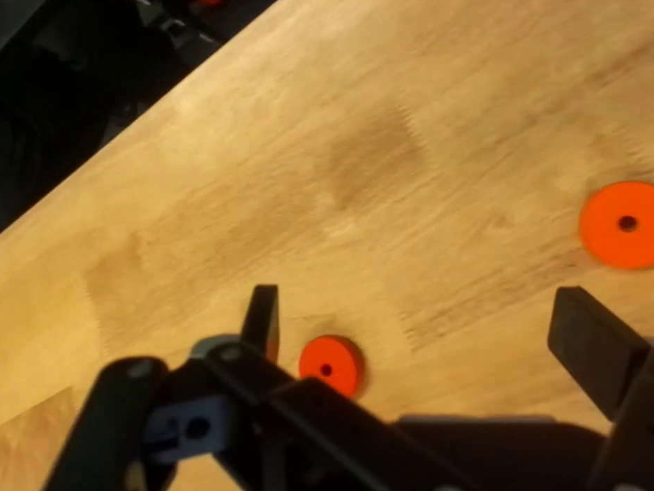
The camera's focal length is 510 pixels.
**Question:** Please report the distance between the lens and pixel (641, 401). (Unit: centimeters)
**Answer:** 9.3 centimeters

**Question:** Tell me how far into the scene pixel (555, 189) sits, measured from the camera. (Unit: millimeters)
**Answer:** 241 millimeters

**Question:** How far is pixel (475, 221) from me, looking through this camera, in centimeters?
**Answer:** 25.7 centimeters

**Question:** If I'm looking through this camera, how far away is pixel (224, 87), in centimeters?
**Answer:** 33.2 centimeters

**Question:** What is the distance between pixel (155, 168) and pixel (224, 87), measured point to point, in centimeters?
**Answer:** 7.7 centimeters

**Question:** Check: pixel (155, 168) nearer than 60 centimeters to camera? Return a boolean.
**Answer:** true

